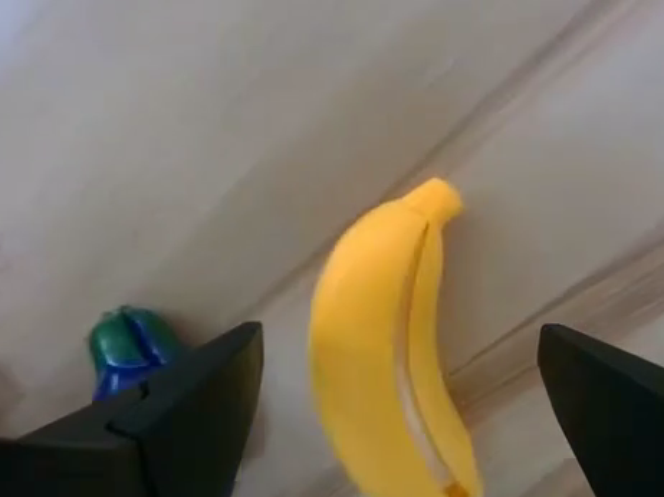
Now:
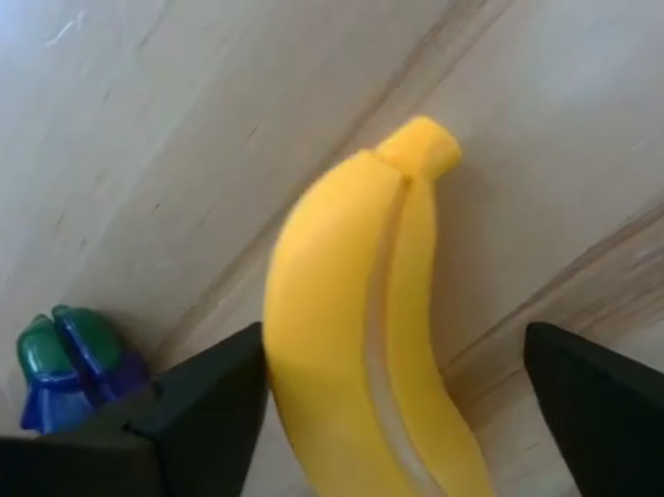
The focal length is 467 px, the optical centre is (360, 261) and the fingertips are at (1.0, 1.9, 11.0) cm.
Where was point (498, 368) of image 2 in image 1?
[489, 379]
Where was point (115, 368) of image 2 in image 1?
[172, 359]
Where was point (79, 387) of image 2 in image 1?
[147, 374]
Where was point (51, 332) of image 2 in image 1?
[121, 326]
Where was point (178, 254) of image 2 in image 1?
[237, 269]
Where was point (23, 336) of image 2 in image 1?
[97, 328]
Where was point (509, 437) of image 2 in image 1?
[496, 437]
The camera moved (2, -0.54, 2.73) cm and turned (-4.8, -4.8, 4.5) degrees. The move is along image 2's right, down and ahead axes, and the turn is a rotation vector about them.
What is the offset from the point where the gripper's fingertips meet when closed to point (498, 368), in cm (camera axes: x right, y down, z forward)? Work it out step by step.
Match in image 1: (489, 379)
Lens distortion: small
With the camera's turn undone = (489, 379) rotated by (4.8, 4.8, -4.5) degrees = (537, 329)
Shift in x = 537 - 498 = 39 px
Pixels from centre = 537 - 360 = 177 px
Depth = (focal length * move right - pixels from centre * move ahead) / shift = (467 * 2 - 177 * 2.73) / 39 = (934 - 483.21) / 39 = 450.79 / 39 = 11.6 cm
Right of the camera = (x - centre x) * depth / focal length = (498 - 360) * 11.6 / 467 = 3.4 cm
Down from the camera = (y - centre y) * depth / focal length = (368 - 261) * 11.6 / 467 = 2.7 cm
From the fingertips = (right, down, depth) - fingertips = (3.4, 2.7, 11.6) - (1.0, 1.9, 11.0) = (2.4, 0.8, 0.6) cm
Between the fingers? maybe
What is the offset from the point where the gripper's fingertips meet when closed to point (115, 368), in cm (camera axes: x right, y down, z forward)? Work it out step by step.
Match in image 1: (172, 359)
Lens distortion: small
With the camera's turn undone = (172, 359) rotated by (4.8, 4.8, -4.5) degrees = (225, 329)
Shift in x = 225 - 115 = 110 px
Pixels from centre = 225 - 360 = -135 px
Depth = (focal length * move right - pixels from centre * move ahead) / shift = (467 * 2 - (-135) * 2.73) / 110 = (934 - (-368.55)) / 110 = 1302.55 / 110 = 11.8 cm
Right of the camera = (x - centre x) * depth / focal length = (115 - 360) * 11.8 / 467 = -6.2 cm
Down from the camera = (y - centre y) * depth / focal length = (368 - 261) * 11.8 / 467 = 2.7 cm
From the fingertips = (right, down, depth) - fingertips = (-6.2, 2.7, 11.8) - (1.0, 1.9, 11.0) = (-7.2, 0.8, 0.8) cm
Between the fingers? no
